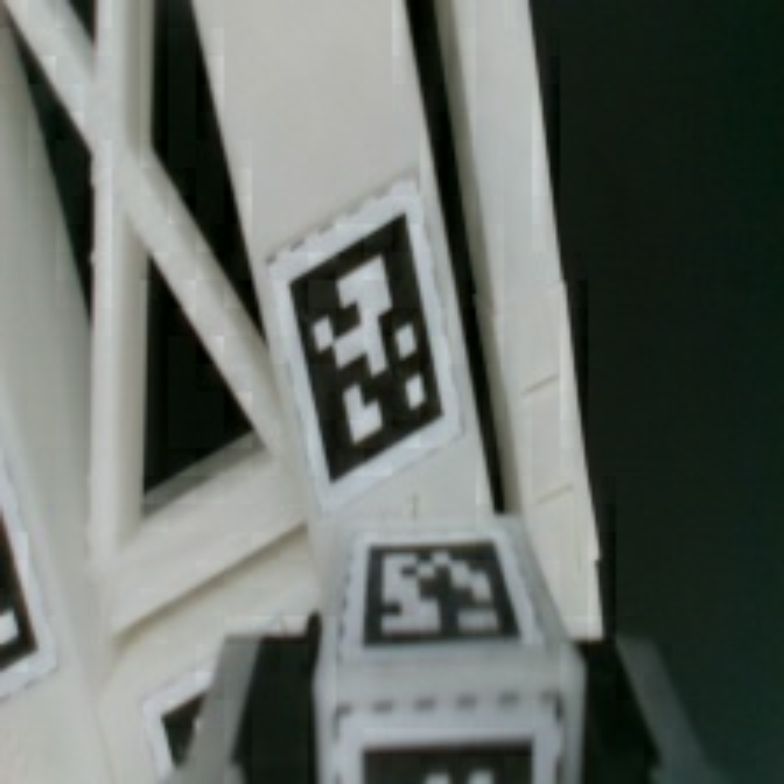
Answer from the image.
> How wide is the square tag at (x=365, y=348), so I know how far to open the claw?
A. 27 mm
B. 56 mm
A.
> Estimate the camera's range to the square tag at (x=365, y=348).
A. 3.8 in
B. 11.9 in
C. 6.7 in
A.
